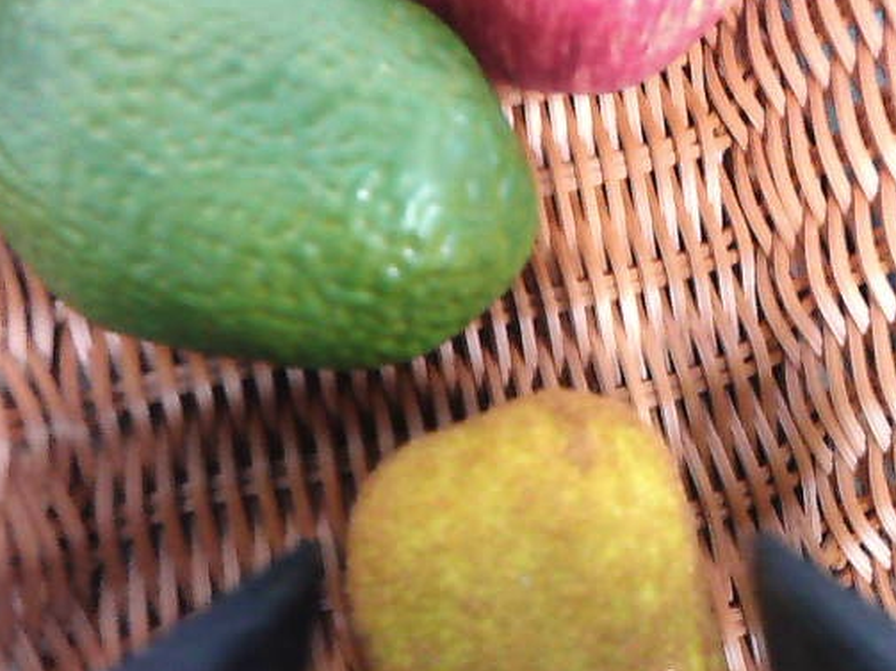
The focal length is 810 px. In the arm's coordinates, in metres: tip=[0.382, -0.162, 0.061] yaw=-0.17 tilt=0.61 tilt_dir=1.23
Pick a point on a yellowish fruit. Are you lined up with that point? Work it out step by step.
Yellowish fruit: at (537, 593)
Going straight down, the gripper lands at: (545, 558)
Gap right in the image ≈ -0.003 m
Gap up in the image ≈ -0.005 m
Image right, in the arm's axes = (cos(yaw), sin(yaw)) = (cos(-0.17), sin(-0.17)) = (0.986, -0.169)
Image up, in the arm's axes = (-sin(yaw), cos(yaw)) = (0.169, 0.986)
Move = gap right × image right + gap up × image up = -0.003 × (0.986, -0.169) + (-0.005) × (0.169, 0.986) = (-0.004, -0.004) m
Goal = tip + move = (0.382, -0.162) + (-0.004, -0.004) = (0.378, -0.166) m
Length of the move = √((-0.004)² + (-0.004)²) = 0.006 m
Lined up (within 0.02 m)? 0.006 < 0.02, so yes
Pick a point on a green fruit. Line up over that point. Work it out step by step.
Green fruit: at (239, 152)
Going straight down, the gripper lands at: (545, 558)
Gap right in the image ≈ -0.041 m
Gap up in the image ≈ 0.050 m
Image right, in the arm's axes = (cos(yaw), sin(yaw)) = (cos(-0.17), sin(-0.17)) = (0.986, -0.169)
Image up, in the arm's axes = (-sin(yaw), cos(yaw)) = (0.169, 0.986)
Move = gap right × image right + gap up × image up = -0.041 × (0.986, -0.169) + 0.050 × (0.169, 0.986) = (-0.032, 0.056) m
Goal = tip + move = (0.382, -0.162) + (-0.032, 0.056) = (0.350, -0.106) m
Length of the move = √((-0.032)² + 0.056²) = 0.064 m
Lined up before the move (within 0.02 m)? 0.064 ≥ 0.02, so no
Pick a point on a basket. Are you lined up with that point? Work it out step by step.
Basket: at (884, 292)
Going straight down, the gripper lands at: (545, 558)
Gap right in the image ≈ 0.060 m
Gap up in the image ≈ 0.044 m
Image right, in the arm's axes = (cos(yaw), sin(yaw)) = (cos(-0.17), sin(-0.17)) = (0.986, -0.169)
Image up, in the arm's axes = (-sin(yaw), cos(yaw)) = (0.169, 0.986)
Move = gap right × image right + gap up × image up = 0.060 × (0.986, -0.169) + 0.044 × (0.169, 0.986) = (0.067, 0.033) m
Goal = tip + move = (0.382, -0.162) + (0.067, 0.033) = (0.449, -0.129) m
Length of the move = √(0.067² + 0.033²) = 0.075 m
Lined up (within 0.02 m)? 0.075 ≥ 0.02, so no
